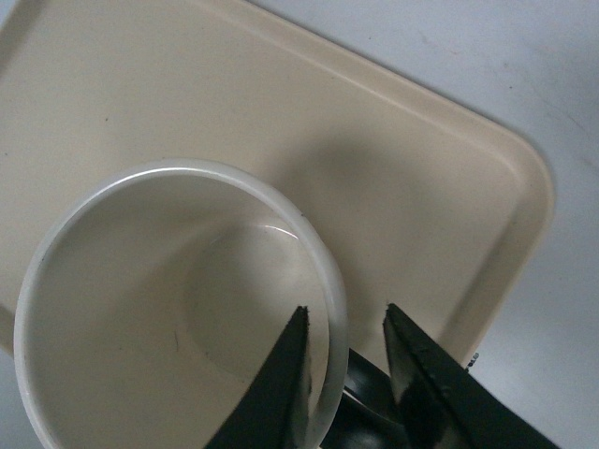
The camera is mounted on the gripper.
Which one's nearer, point <242, 422> or point <511, 260>?
Point <242, 422>
What's the length of the vector from point <303, 81> to the plate @ <402, 160>?
~65 millimetres
Which of point <311, 161> and point <199, 382> is at the greater distance from the camera?
Point <311, 161>
